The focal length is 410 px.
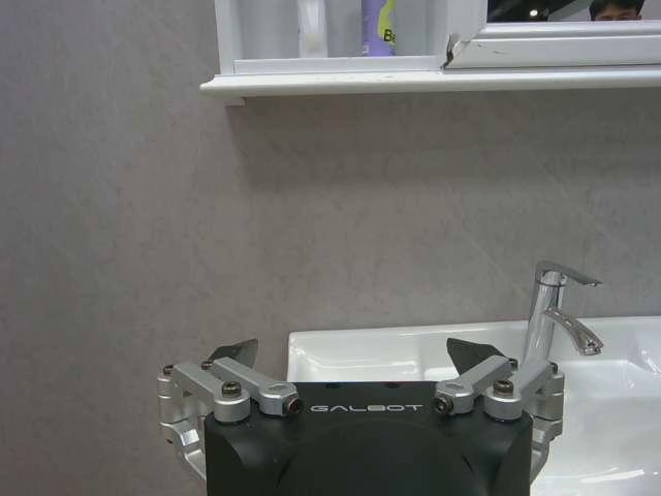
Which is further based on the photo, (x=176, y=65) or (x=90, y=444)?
(x=90, y=444)

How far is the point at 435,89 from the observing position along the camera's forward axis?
50.3 cm

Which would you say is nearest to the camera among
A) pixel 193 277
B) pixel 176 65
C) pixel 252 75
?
pixel 252 75

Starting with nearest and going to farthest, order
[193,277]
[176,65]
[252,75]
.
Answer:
[252,75]
[176,65]
[193,277]

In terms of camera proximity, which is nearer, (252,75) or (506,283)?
(252,75)

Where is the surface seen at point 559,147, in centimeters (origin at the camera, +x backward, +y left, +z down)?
(-63.5, -35.7, -16.6)

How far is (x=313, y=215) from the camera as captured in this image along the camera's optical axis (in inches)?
25.50

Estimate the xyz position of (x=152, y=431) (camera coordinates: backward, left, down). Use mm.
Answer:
(-735, 328, 326)

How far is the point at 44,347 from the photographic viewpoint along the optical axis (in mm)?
689

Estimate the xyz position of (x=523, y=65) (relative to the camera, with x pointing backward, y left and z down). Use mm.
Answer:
(-501, -237, -232)

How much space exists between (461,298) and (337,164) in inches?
12.05

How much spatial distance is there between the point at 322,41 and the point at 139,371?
0.606m

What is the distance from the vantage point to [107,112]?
603mm

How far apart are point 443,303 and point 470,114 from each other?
307 millimetres

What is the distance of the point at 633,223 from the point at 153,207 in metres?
0.784

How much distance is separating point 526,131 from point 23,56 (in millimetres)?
755

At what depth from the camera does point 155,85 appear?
596mm

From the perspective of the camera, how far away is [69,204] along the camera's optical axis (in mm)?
633

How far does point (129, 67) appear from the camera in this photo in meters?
0.589

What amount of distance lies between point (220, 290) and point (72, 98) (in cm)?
36.1

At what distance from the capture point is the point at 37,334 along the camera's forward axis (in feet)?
2.240

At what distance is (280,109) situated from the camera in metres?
0.608

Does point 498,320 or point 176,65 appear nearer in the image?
point 176,65
